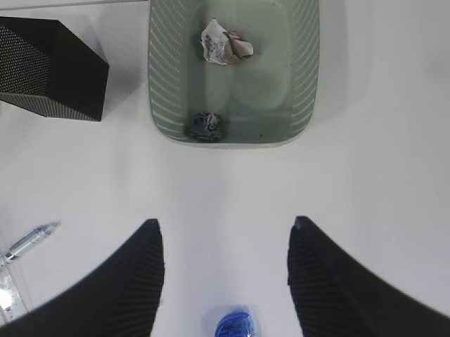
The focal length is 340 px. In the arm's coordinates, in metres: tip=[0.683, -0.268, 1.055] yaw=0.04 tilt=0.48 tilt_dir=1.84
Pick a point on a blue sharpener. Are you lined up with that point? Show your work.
Blue sharpener: at (233, 326)
Going straight down, the gripper lands at: (247, 187)
Gap right in the image ≈ -0.015 m
Gap up in the image ≈ -0.142 m
Image right, in the arm's axes = (cos(yaw), sin(yaw)) = (cos(0.04), sin(0.04)) = (0.999, 0.040)
Image up, in the arm's axes = (-sin(yaw), cos(yaw)) = (-0.040, 0.999)
Move = gap right × image right + gap up × image up = -0.015 × (0.999, 0.040) + (-0.142) × (-0.040, 0.999) = (-0.009, -0.142) m
Target = tip + move = (0.683, -0.268) + (-0.009, -0.142) = (0.674, -0.410) m
Length of the move = √((-0.009)² + (-0.142)²) = 0.142 m
Lined up (within 0.02 m)? 0.142 ≥ 0.02, so no
